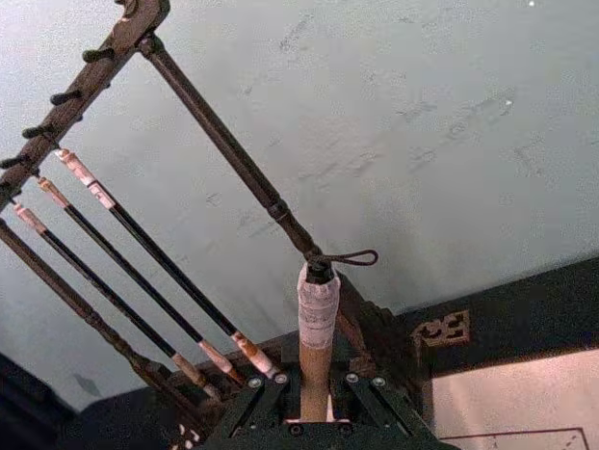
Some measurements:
What's the z-distance of point (x=439, y=373) from the camera, in centimetres? Don't use digits.
Thirty-two centimetres.
Seen from the camera, which is farther off, point (x=84, y=379) or point (x=388, y=28)?
Point (x=84, y=379).
Of point (x=46, y=391) and point (x=321, y=393), which one is farther from the camera?
Point (x=46, y=391).
Does the gap between the lens and point (x=531, y=169) exceed 20 centimetres? Yes or no?
Yes.
How far does point (x=465, y=281) lie from the point of view of this shot, in centimetres? Don't use digits.
Thirty-seven centimetres.
